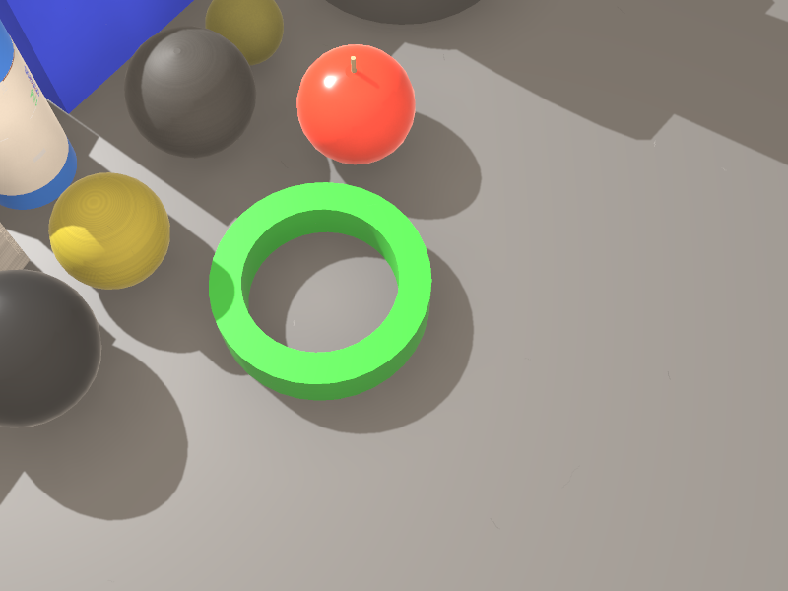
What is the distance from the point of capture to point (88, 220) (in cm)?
43.3

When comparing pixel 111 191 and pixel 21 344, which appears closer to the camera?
pixel 21 344

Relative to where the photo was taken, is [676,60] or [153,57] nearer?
[153,57]

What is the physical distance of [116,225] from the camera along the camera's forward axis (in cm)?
43.5

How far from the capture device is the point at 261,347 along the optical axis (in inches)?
17.37

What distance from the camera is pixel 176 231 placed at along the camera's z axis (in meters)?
0.494

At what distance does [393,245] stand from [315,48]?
148 millimetres

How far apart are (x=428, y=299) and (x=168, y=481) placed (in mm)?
148

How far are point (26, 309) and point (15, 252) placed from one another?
0.083 metres

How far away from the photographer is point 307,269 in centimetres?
48.4

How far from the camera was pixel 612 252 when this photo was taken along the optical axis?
1.599 feet

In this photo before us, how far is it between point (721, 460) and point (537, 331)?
0.105 metres

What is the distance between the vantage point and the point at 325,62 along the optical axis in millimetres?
473

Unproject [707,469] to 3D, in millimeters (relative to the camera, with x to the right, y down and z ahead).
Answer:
(146, 81, 441)

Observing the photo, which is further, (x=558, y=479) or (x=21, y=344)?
(x=558, y=479)

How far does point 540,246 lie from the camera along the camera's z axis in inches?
19.25

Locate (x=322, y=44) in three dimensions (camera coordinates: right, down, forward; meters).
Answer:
(-0.041, -0.144, 0.543)

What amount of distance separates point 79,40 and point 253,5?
0.305ft

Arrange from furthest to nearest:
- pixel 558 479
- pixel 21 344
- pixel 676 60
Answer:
pixel 676 60
pixel 558 479
pixel 21 344

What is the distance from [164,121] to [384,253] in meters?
0.126

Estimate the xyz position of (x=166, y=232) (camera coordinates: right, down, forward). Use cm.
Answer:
(-11.0, -3.0, 45.9)

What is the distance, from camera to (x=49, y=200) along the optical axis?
500 millimetres

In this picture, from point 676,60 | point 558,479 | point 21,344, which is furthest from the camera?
point 676,60
